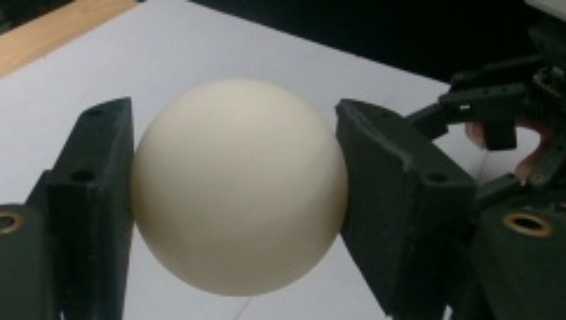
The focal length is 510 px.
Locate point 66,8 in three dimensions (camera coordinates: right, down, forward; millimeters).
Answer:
(-270, -190, 612)

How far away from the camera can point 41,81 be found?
439 millimetres

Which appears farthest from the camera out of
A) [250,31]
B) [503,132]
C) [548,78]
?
[250,31]

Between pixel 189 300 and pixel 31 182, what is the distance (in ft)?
0.482

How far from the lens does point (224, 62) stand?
0.513 m

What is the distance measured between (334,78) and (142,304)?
315 mm

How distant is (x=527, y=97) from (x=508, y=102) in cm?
1.0

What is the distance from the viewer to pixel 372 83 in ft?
1.696

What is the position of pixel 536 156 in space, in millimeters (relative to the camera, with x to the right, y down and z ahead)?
(144, -1, 321)

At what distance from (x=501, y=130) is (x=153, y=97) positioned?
0.890 ft

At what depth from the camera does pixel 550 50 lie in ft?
1.021

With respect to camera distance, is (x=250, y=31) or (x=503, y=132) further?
(x=250, y=31)

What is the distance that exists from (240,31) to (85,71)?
0.601 feet

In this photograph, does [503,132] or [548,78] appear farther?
[503,132]

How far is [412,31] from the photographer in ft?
3.824

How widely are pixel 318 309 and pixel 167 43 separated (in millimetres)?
339

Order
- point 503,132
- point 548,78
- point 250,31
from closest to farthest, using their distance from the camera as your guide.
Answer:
1. point 548,78
2. point 503,132
3. point 250,31

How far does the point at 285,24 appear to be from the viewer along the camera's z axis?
1372 mm

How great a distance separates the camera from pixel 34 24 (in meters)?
0.569

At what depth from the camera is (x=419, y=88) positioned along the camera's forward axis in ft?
1.718

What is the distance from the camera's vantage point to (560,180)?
11.54 inches

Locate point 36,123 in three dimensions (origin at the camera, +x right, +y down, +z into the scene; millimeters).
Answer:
(-200, -30, 390)
